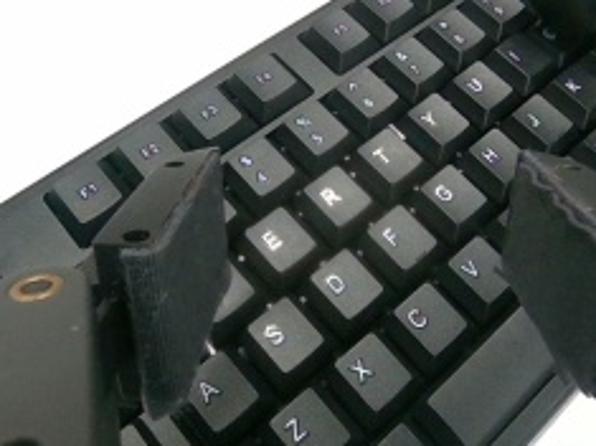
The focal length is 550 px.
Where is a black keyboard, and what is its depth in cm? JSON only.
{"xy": [379, 388], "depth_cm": 12.2}
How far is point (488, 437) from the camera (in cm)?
12.1
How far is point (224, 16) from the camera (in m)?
0.191
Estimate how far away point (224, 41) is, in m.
0.185
